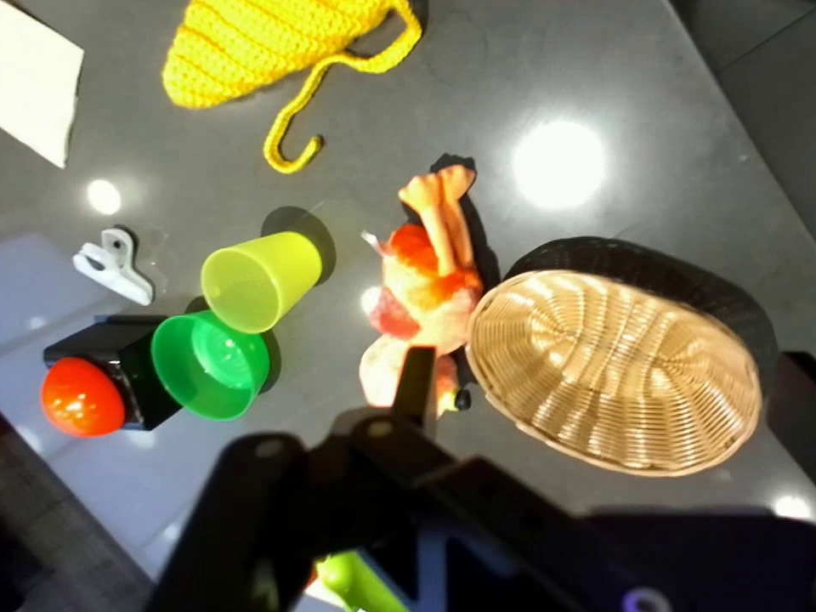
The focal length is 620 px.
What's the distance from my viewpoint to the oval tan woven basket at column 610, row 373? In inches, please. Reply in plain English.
The oval tan woven basket at column 610, row 373 appears at a camera distance of 20.8 in.
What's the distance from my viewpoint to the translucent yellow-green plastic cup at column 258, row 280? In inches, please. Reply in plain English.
The translucent yellow-green plastic cup at column 258, row 280 appears at a camera distance of 21.5 in.
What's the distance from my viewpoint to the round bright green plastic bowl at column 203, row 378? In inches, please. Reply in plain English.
The round bright green plastic bowl at column 203, row 378 appears at a camera distance of 25.9 in.
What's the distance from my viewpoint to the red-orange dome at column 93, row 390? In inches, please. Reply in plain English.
The red-orange dome at column 93, row 390 appears at a camera distance of 23.7 in.
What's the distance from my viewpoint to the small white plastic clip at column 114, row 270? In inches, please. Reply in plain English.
The small white plastic clip at column 114, row 270 appears at a camera distance of 24.6 in.
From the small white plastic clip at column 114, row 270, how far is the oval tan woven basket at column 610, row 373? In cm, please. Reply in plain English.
As the crow flies, the small white plastic clip at column 114, row 270 to the oval tan woven basket at column 610, row 373 is 49.8 cm.
